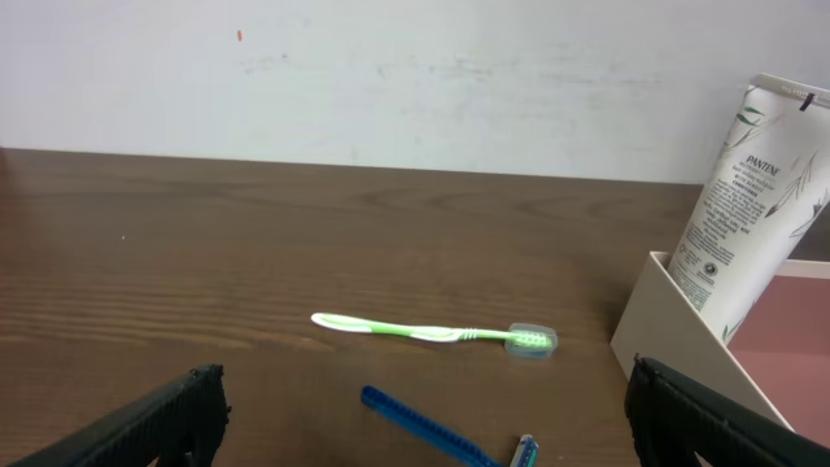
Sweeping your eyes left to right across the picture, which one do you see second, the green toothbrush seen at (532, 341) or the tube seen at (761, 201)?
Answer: The tube
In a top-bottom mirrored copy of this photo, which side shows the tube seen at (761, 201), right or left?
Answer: Right
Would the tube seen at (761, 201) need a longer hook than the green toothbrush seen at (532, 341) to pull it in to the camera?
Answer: No
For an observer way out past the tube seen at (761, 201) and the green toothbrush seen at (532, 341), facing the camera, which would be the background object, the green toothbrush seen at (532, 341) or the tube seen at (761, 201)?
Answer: The tube
